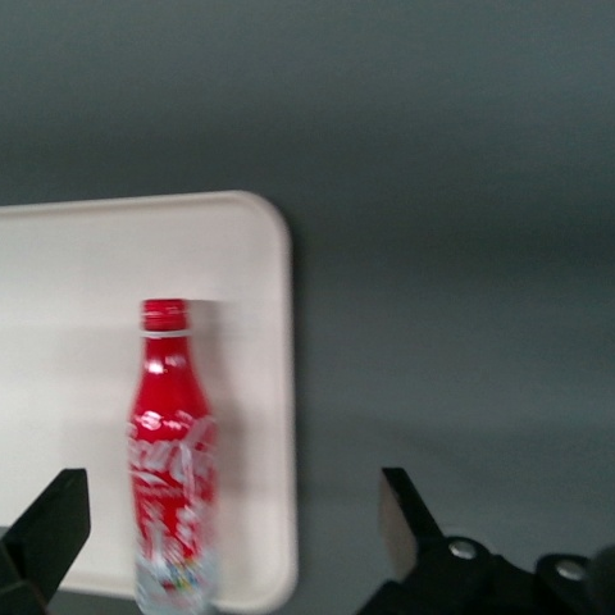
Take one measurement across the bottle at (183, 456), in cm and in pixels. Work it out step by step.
Real size ≈ 5.1 cm
Opposite edges: (128, 458), (214, 456)
Size in pixels = sqrt((214 - 128)^2 + (458 - 456)^2) = 86 px
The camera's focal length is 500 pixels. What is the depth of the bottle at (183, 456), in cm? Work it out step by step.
Depth = focal length * real size / size in pixels = 500 * 5.1 / 86 = 29.7 cm
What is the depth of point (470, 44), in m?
0.292
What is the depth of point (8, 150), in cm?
35.6
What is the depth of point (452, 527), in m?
0.304
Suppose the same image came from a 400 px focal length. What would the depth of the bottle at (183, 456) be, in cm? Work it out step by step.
Depth = focal length * real size / size in pixels = 400 * 5.1 / 86 = 23.7 cm
